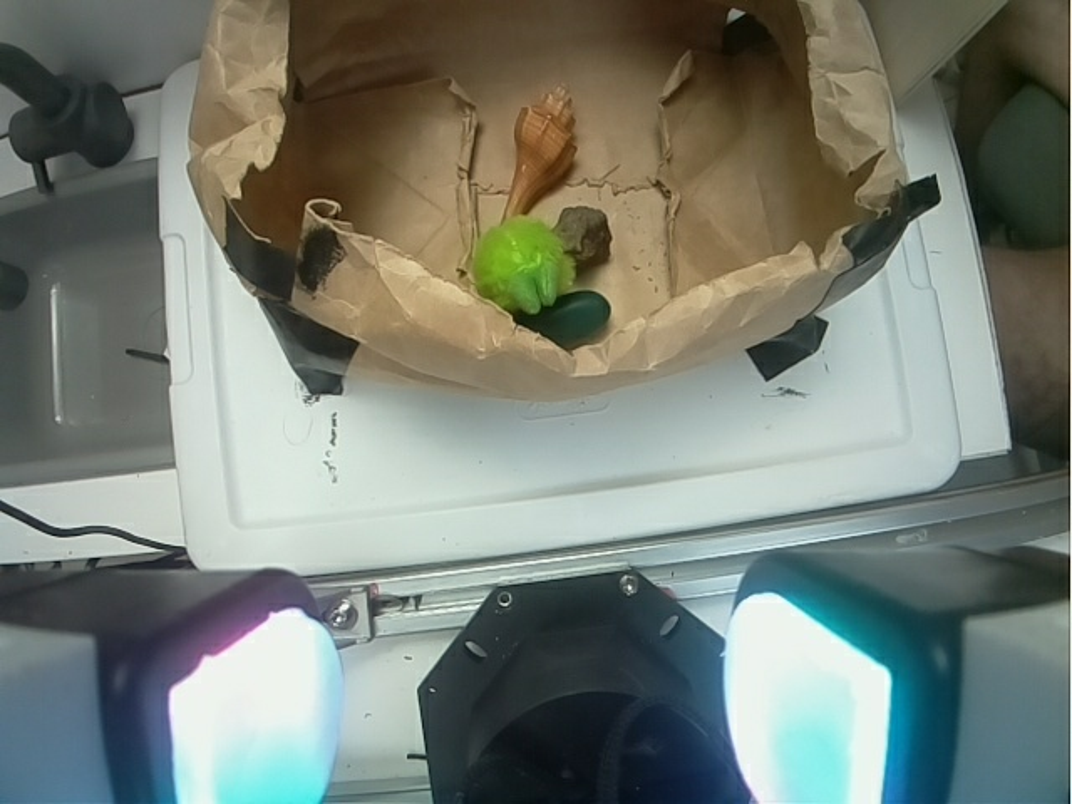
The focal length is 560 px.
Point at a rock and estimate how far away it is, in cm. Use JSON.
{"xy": [585, 233], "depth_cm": 27.0}
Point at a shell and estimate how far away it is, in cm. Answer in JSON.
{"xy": [543, 144], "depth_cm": 27.3}
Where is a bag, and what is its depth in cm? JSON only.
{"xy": [402, 319], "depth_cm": 16.2}
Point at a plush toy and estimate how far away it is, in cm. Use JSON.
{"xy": [523, 262], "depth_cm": 23.3}
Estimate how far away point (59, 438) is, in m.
0.315
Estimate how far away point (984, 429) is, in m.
0.287
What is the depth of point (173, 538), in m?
0.295
